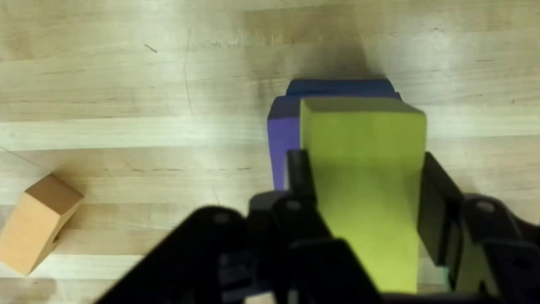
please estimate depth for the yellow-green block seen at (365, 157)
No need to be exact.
155 millimetres.
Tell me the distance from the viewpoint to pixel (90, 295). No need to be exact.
469 millimetres.
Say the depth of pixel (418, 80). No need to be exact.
350 millimetres.
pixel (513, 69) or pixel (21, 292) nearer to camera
Pixel (513, 69).
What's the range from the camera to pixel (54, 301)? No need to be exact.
479 millimetres.
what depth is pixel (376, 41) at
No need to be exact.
344 millimetres.
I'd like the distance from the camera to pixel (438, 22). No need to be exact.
333 millimetres.
